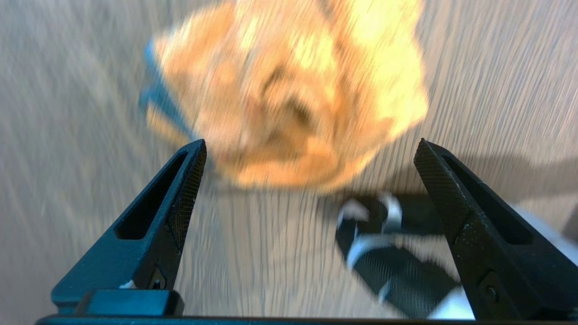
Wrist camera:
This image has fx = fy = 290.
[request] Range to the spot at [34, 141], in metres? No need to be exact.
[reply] The camera is 0.19 metres from the spot at [34, 141].
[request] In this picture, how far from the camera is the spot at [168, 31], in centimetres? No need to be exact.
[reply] Maybe 18 centimetres.
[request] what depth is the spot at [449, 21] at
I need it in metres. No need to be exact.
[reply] It's 0.20 metres away.
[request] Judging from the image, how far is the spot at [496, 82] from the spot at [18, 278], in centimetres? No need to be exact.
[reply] They're about 42 centimetres apart.
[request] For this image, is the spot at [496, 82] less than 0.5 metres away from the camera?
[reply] yes
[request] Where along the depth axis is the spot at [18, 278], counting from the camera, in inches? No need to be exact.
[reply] Around 9 inches.
